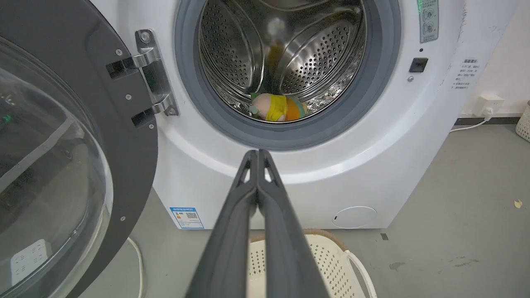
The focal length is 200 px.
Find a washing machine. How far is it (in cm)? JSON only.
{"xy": [133, 75], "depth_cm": 27.4}
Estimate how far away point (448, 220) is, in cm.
59.9
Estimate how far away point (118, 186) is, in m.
0.29
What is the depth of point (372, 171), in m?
0.42
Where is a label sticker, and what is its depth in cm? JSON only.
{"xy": [470, 66], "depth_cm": 28.2}
